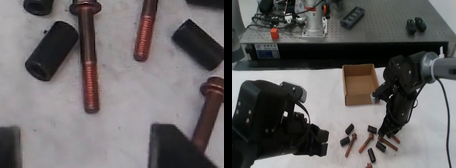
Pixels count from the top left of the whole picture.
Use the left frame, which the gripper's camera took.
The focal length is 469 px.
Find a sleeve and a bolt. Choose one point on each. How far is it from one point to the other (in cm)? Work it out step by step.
Sleeve: at (51, 50), depth ≈ 26.5 cm
Bolt: at (87, 51), depth ≈ 27.7 cm
Difference across the image ≈ 2.0 cm
Depth difference = 27.7 − 26.5 = 1.2 cm
Total distance = √(difference across the image² + depth difference²) = √(2.0² + 1.2²) = 2.3 cm
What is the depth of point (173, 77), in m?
0.294
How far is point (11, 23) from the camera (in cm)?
27.8
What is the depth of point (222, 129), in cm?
28.7
